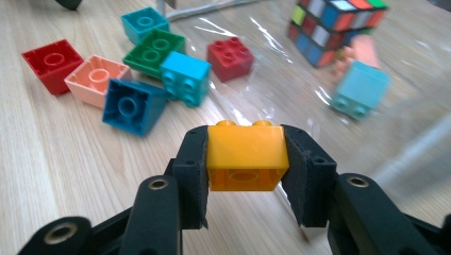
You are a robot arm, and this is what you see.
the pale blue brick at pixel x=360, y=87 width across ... 34 millimeters
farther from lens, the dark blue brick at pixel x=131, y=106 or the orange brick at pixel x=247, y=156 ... the dark blue brick
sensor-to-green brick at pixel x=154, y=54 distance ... 187 millimeters
